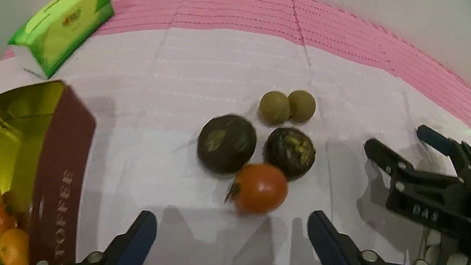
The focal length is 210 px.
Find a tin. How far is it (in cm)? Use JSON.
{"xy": [63, 183], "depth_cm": 10.8}
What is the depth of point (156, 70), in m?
0.18
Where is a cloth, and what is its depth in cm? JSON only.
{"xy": [200, 66], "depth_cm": 18.2}
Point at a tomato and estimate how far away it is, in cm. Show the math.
Position in the image: (261, 188)
Edge pixels: (233, 182), (285, 198)
Size in the image = √((285 - 233)² + (198 - 182)²) = 54 px
True size ≈ 3.3 cm
Depth = focal length × true size / size in the image = 210 × 3.3 / 54 = 12.8 cm
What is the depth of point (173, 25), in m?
0.21
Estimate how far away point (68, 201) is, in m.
0.11
